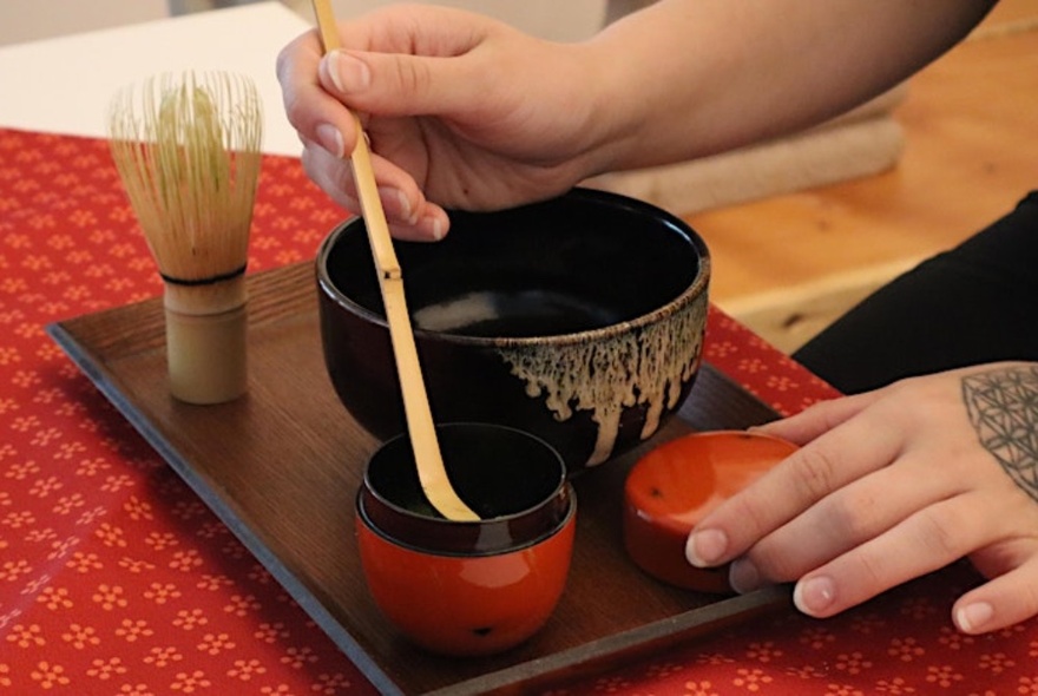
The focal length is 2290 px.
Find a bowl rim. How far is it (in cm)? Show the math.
Position in the image: (542, 339)
Opposite edges: (326, 296), (708, 271)
Apparent span = sqrt((708 - 326)**2 + (296 - 271)**2) = 383 px
True span ~ 11.8 cm
Depth = focal length * true span / apparent span = 2290 * 11.8 / 383 = 70.6 cm
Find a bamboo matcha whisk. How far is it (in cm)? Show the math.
Position in the image: (194, 214)
Opposite edges: (182, 74), (212, 402)
Apparent span = sqrt((212 - 182)**2 + (402 - 74)**2) = 329 px
True span ~ 10.9 cm
Depth = focal length * true span / apparent span = 2290 * 10.9 / 329 = 75.9 cm
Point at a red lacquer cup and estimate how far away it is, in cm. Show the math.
Position in the image: (467, 556)
Opposite edges: (413, 641), (526, 435)
Apparent span = sqrt((526 - 413)**2 + (641 - 435)**2) = 235 px
True span ~ 6.5 cm
Depth = focal length * true span / apparent span = 2290 * 6.5 / 235 = 63.3 cm
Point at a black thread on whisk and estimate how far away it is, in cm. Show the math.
Position in the image: (204, 280)
Opposite edges: (163, 280), (244, 271)
Apparent span = sqrt((244 - 163)**2 + (280 - 271)**2) = 81 px
True span ~ 2.7 cm
Depth = focal length * true span / apparent span = 2290 * 2.7 / 81 = 76.3 cm
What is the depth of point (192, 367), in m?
0.77
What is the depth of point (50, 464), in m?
0.75
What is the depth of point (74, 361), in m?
0.80
